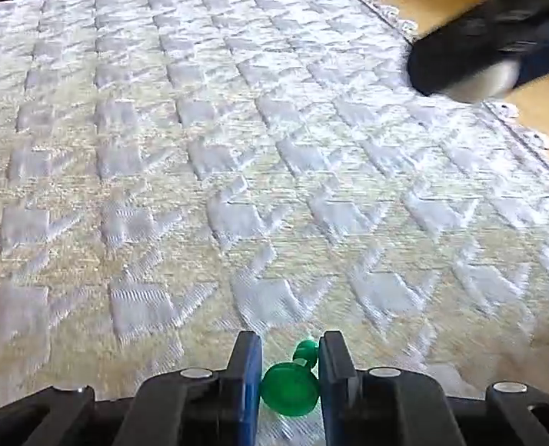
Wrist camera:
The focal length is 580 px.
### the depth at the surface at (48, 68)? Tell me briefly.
0.330m or so.

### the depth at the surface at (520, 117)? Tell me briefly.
0.340m or so.

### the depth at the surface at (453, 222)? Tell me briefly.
0.247m or so.

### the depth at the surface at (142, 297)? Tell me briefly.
0.200m or so.

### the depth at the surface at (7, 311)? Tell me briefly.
0.187m or so.

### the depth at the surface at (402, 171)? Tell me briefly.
0.275m or so.

